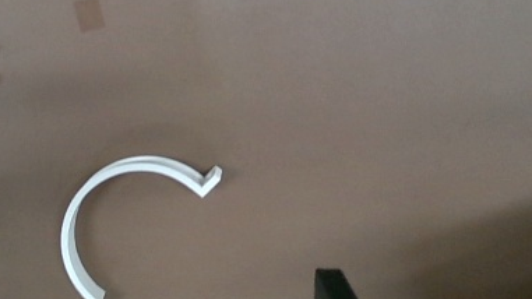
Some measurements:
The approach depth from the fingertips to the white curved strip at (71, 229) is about 35.5 centimetres.
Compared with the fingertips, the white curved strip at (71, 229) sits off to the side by 10.7 centimetres to the left.
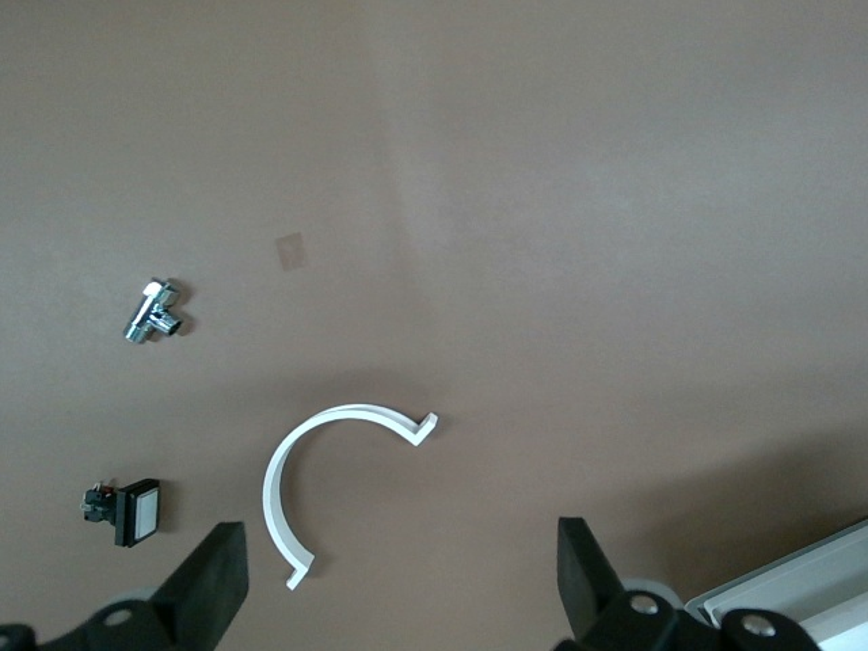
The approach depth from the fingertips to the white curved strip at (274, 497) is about 29.2 centimetres.
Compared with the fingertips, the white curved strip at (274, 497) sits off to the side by 13.6 centimetres to the left.
